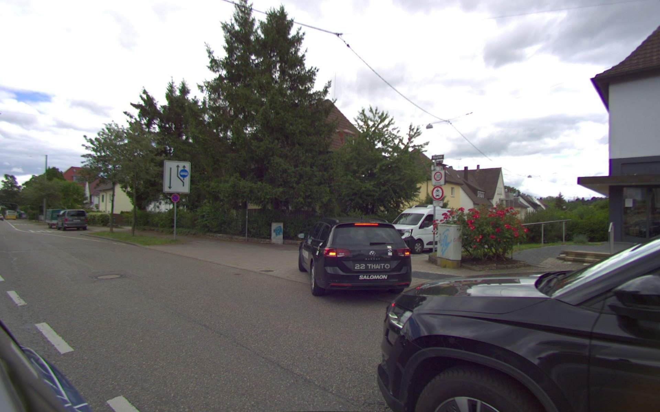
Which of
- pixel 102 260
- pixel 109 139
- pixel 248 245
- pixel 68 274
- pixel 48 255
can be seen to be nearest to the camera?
pixel 68 274

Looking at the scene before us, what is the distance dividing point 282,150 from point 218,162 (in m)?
4.15

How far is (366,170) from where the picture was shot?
1016 inches

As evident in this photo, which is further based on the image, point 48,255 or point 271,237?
point 271,237

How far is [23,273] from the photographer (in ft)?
26.5

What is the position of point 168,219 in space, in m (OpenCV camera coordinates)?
(-11.27, 1.03, 24.69)

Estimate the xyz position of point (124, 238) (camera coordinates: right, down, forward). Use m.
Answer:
(-11.02, 1.80, 18.91)

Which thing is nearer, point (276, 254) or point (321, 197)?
point (276, 254)

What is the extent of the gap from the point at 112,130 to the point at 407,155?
726 inches

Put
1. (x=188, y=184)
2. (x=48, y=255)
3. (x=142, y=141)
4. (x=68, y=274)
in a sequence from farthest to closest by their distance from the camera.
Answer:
(x=142, y=141)
(x=188, y=184)
(x=48, y=255)
(x=68, y=274)

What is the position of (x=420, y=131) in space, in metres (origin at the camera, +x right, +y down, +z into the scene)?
(7.15, -5.32, 25.60)

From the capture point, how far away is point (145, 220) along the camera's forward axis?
28620 mm

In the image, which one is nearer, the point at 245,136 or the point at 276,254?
the point at 276,254

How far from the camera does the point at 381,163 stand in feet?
78.3

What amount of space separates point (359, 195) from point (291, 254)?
11.6m

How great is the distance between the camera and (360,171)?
24.0 metres

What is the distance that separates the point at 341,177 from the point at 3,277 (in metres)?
14.7

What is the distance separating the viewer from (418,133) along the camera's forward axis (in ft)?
82.9

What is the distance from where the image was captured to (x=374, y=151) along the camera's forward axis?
25254 mm

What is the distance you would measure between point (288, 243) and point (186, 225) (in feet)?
29.2

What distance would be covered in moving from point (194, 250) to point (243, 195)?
17.5ft

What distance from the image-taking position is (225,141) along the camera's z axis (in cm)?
2005

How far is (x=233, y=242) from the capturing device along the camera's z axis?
17.6m
